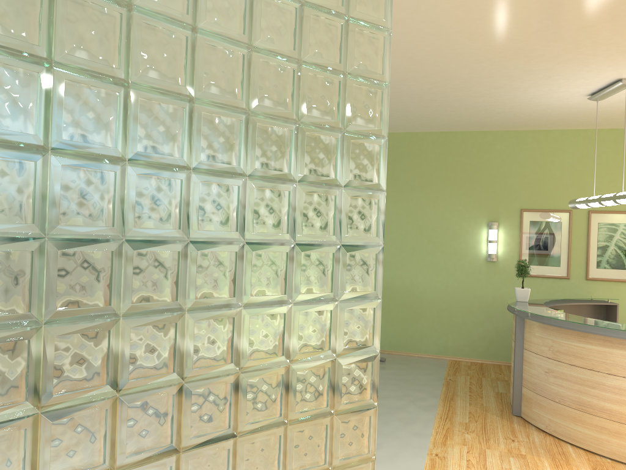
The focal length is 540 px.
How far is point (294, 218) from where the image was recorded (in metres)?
1.79

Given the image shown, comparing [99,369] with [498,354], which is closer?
[99,369]

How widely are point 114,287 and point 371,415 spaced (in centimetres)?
109

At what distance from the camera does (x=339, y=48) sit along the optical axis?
189 centimetres

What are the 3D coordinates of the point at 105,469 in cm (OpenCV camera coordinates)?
(-53, 59, 137)

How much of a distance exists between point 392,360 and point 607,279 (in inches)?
129

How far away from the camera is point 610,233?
7.70 m

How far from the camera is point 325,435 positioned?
6.22ft

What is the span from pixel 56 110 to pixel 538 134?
7880 mm

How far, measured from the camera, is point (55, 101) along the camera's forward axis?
1248mm

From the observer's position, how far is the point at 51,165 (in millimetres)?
1244

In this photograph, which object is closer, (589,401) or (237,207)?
(237,207)

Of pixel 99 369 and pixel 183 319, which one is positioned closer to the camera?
pixel 99 369

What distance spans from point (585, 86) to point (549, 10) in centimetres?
217

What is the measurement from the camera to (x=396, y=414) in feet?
18.5

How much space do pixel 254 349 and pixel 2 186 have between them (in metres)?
0.86

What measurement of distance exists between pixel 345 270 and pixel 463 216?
6733 mm

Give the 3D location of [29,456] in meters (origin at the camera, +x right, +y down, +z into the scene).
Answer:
(-0.64, 0.50, 1.23)

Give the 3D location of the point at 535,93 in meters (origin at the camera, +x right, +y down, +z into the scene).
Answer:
(2.48, -1.58, 6.05)

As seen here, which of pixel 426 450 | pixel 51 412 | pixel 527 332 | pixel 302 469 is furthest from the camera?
pixel 527 332

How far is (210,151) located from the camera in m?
1.58

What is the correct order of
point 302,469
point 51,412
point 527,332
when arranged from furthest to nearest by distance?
point 527,332 > point 302,469 > point 51,412

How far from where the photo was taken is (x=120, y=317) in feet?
4.56
